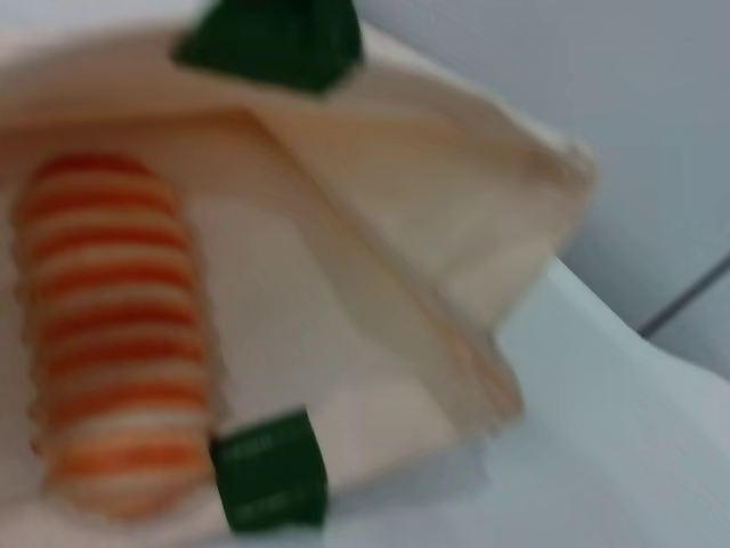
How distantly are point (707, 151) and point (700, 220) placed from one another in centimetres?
3.3

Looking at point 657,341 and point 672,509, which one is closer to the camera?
point 672,509

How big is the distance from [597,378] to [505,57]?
184 mm

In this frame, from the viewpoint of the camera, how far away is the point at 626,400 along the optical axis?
0.320 meters

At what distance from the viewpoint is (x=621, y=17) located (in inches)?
12.72

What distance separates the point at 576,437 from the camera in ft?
0.986

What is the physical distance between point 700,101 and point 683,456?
0.156m

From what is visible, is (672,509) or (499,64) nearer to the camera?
(672,509)

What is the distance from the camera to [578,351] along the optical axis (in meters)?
0.330

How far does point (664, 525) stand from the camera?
0.285 m

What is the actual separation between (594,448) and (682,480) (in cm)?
4.1

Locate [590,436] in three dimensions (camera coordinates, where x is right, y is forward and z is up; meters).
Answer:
(0.095, 0.303, -0.070)

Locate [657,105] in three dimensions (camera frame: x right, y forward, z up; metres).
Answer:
(0.131, 0.322, 0.078)

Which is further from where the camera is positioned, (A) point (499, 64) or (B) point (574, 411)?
(A) point (499, 64)

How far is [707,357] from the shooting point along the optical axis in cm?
34.5

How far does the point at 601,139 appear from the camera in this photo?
35.2cm

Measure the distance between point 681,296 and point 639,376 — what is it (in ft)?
0.159

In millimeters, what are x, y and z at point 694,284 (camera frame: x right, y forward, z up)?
(156, 338, -4)

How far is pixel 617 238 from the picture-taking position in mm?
362

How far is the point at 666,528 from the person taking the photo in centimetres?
28.5

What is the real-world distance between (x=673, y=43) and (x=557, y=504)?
8.04 inches
